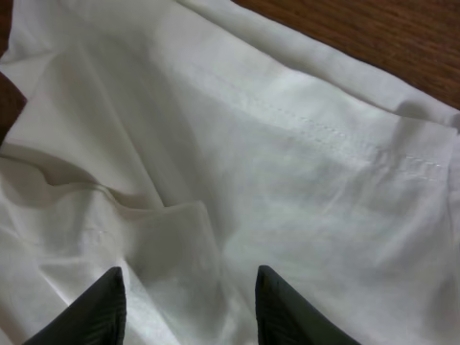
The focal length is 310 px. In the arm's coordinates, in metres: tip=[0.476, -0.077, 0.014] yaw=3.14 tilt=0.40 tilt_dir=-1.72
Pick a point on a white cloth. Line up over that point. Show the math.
White cloth: pixel (235, 152)
Spot straight below the gripper: (186, 258)
Error right in the image: about 0.018 m
Error up in the image: about 0.040 m
Image right, in the arm's axes = (cos(yaw), sin(yaw)) = (cos(3.14), sin(3.14)) = (-1.000, 0.002)
Image up, in the arm's axes = (-sin(yaw), cos(yaw)) = (-0.002, -1.000)
Move = error right * image right + error up * image up = 0.018 * (-1.000, 0.002) + 0.040 * (-0.002, -1.000) = (-0.018, -0.040) m
New position = tip + move = (0.476, -0.077) + (-0.018, -0.040) = (0.458, -0.117) m
Length of the move = sqrt((-0.018)^2 + (-0.040)^2) = 0.044 m
Lined up before moving (within 0.02 m)? 0.044 >= 0.02, so no
